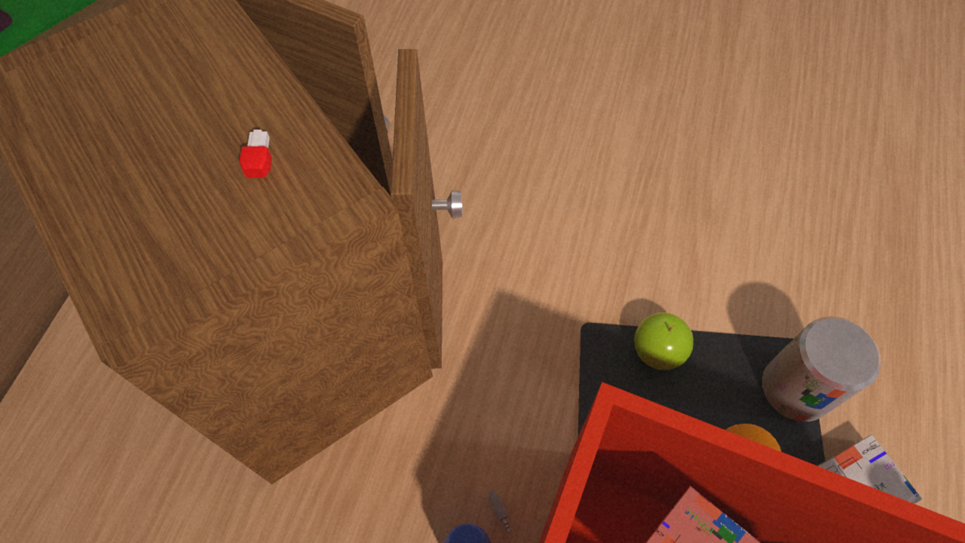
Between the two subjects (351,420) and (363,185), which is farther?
(351,420)

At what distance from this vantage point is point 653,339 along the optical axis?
0.719 meters

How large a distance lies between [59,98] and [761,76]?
832 millimetres

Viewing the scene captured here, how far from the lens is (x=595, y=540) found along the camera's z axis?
67.4 centimetres

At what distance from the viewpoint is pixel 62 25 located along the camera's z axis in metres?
1.892

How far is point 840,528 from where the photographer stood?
54.3 centimetres

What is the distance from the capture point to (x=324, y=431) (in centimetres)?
68.4

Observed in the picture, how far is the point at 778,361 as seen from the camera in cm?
70.7

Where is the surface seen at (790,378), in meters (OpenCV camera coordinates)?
(0.299, 0.104, 0.679)

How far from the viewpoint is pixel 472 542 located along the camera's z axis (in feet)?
1.894

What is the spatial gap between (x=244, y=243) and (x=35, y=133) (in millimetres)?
184

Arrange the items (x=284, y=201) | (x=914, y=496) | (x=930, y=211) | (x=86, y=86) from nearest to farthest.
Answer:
1. (x=284, y=201)
2. (x=86, y=86)
3. (x=914, y=496)
4. (x=930, y=211)

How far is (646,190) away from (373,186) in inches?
19.34

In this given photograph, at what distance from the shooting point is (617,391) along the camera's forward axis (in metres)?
0.519

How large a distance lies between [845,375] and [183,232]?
56.9 centimetres

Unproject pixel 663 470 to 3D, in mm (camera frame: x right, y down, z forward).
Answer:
(155, 170, 600)
